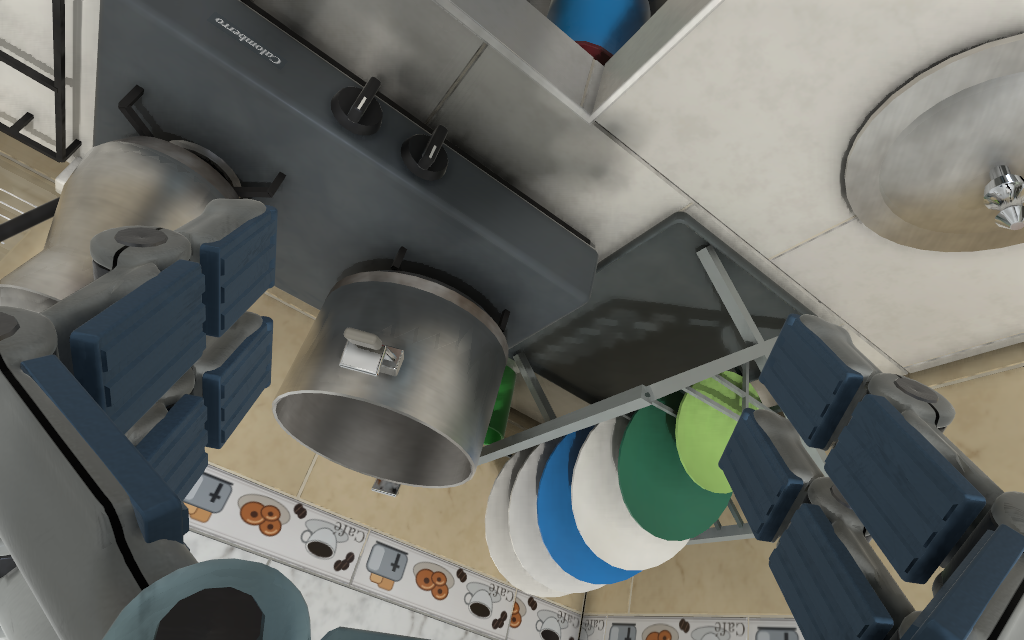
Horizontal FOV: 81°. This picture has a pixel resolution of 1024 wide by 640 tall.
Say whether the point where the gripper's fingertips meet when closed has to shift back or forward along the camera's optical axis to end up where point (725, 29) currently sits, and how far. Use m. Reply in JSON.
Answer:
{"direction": "forward", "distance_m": 0.287}

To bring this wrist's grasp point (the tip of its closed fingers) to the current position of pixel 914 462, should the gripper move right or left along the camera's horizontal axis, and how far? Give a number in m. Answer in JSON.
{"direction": "right", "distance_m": 0.064}

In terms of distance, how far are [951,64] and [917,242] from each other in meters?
0.173

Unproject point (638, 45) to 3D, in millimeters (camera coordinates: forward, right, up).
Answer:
(512, 108, 234)

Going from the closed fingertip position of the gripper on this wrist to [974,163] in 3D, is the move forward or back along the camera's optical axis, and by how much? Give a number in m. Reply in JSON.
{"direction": "forward", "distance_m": 0.299}

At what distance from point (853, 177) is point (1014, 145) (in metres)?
0.102

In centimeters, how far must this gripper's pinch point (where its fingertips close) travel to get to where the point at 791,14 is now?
39.6

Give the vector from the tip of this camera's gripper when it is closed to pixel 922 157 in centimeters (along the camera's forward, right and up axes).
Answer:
(30.8, 31.0, 13.1)

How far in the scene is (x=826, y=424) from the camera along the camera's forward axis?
124mm

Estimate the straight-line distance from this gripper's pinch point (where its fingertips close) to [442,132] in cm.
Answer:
40.5

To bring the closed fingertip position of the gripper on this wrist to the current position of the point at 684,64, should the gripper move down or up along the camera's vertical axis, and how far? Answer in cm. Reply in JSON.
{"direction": "up", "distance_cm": 20.4}

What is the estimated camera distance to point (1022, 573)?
76 millimetres

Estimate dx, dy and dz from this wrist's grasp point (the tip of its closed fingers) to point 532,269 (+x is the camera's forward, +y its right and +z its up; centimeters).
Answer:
(41.3, 1.7, 5.4)

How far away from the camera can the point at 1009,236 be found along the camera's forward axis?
0.503 m

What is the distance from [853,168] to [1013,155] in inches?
3.98

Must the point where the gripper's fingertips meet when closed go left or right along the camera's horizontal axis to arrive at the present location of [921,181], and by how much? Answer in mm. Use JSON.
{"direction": "right", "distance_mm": 320}

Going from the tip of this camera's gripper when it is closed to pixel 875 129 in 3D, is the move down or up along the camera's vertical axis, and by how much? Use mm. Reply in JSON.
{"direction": "up", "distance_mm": 152}

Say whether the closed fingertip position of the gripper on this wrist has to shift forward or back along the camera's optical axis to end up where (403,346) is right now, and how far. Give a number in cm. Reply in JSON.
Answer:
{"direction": "forward", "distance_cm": 36.0}

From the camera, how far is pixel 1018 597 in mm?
72

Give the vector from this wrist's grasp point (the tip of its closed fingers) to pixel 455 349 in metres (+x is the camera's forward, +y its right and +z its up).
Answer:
(0.382, -0.052, -0.019)
